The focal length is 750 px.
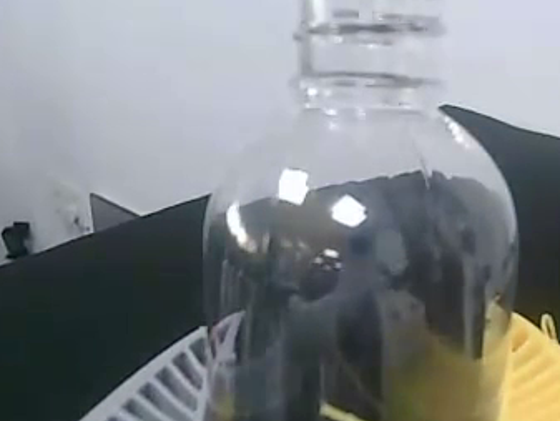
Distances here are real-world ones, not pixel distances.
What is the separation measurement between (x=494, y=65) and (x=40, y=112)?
1015 millimetres

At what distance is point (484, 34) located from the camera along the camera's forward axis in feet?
2.35

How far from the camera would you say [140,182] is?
4.315ft

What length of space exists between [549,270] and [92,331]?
273 mm

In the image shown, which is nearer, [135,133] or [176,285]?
[176,285]

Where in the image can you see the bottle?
[359,308]

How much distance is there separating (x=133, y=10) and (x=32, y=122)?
0.45m

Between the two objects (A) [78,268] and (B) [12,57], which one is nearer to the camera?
(A) [78,268]

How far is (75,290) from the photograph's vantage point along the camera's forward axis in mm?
416

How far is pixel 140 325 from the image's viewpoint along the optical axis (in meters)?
0.40

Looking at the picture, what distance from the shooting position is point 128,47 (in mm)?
1216

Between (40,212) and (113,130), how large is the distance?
0.43m

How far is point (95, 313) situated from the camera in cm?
40.6

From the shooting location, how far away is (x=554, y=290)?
1.448ft

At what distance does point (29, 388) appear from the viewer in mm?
364

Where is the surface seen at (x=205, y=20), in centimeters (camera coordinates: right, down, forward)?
(-10.2, -26.0, 104.9)

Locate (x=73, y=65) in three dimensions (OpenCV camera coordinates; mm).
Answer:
(-357, -252, 1357)
